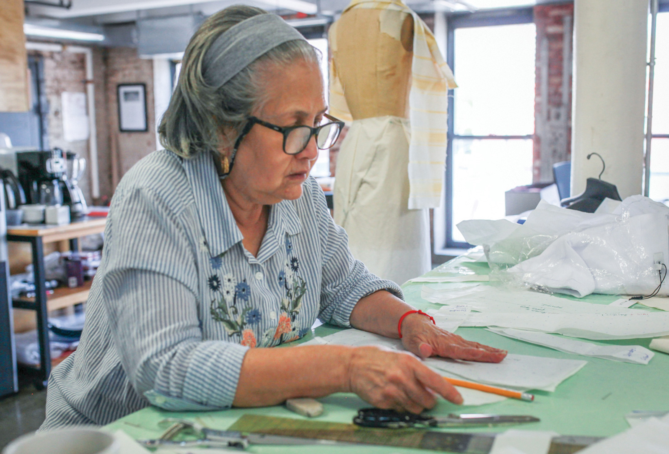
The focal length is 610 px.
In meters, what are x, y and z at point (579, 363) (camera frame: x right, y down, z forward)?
(0.43, 0.24, 1.07)

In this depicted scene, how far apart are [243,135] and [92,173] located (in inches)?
284

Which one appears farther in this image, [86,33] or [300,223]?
[86,33]

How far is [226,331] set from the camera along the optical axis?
108 cm

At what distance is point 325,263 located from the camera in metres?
1.37

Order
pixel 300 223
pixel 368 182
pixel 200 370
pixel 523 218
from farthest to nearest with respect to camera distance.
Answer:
pixel 368 182 → pixel 523 218 → pixel 300 223 → pixel 200 370

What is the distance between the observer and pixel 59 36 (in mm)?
6312

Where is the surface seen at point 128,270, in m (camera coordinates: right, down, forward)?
(-0.32, 0.07, 0.95)

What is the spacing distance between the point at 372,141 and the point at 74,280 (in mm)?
2158

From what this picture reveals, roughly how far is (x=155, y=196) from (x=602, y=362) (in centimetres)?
83

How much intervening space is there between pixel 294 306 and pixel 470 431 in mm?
501

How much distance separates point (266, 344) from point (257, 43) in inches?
21.6

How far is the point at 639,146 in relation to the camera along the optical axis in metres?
2.56

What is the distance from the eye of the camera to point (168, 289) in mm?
950

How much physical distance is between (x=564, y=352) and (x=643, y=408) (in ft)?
0.87

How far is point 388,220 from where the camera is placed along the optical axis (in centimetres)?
272

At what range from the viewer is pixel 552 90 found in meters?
5.57

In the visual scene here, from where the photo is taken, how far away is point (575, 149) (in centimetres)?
265

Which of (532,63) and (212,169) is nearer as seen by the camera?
(212,169)

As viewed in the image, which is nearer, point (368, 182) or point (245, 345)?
point (245, 345)

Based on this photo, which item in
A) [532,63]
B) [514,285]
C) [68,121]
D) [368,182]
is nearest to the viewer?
[514,285]

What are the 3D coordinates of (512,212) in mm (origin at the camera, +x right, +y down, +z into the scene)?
(1126, -94, 3865)

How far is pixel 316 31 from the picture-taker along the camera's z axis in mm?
6777
